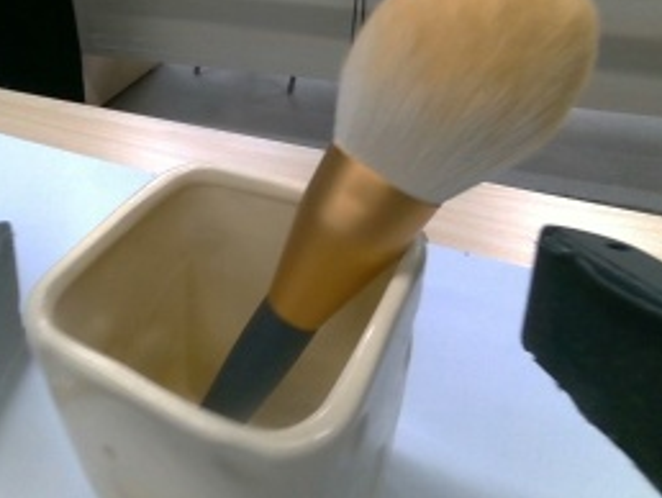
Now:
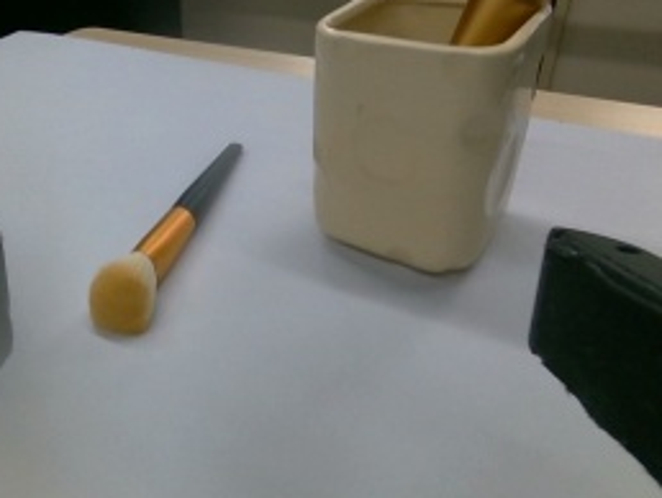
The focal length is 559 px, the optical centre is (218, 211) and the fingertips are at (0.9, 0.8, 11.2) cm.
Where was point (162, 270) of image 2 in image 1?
out of view
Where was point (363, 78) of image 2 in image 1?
[96, 420]
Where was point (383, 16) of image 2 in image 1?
[186, 203]
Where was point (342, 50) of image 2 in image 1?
[55, 368]
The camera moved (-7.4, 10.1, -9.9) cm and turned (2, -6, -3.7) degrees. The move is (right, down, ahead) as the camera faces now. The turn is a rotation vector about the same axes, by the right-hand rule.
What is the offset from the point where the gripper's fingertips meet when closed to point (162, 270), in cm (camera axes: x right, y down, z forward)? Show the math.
Same point in image 1: out of view, so can't triangulate
Depth by eye ~ 26.4 cm
Right of the camera = (x - centre x) * depth / focal length = (162 - 218) * 26.4 / 559 = -2.6 cm
Down from the camera = (y - centre y) * depth / focal length = (270 - 211) * 26.4 / 559 = 2.8 cm
Offset = (right, down, depth) - fingertips = (-2.6, 2.8, 26.4) - (0.9, 0.8, 11.2) = (-3.5, 2.0, 15.2) cm
Between the fingers? no
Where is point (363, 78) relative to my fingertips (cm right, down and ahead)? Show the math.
Same point in image 1: (96, 420)
Lens distortion: small
Corrected for the turn = (96, 420) rotated by (-2, 6, 3.7) degrees = (141, 432)
Disparity in y = 432 - 78 = 354 px
Pixels from centre = 432 - 211 = 221 px
Depth = (focal length * move down - pixels from centre * move ahead) / disparity = (559 * 10.1 - 221 * (-9.9)) / 354 = (5645.9 - (-2187.9)) / 354 = 7833.8 / 354 = 22.1 cm
Right of the camera = (x - centre x) * depth / focal length = (363 - 218) * 22.1 / 559 = 5.7 cm
Down from the camera = (y - centre y) * depth / focal length = (78 - 211) * 22.1 / 559 = -5.3 cm
Offset = (right, down, depth) - fingertips = (5.7, -5.3, 22.1) - (0.9, 0.8, 11.2) = (4.8, -6.1, 10.9) cm
Between the fingers? no
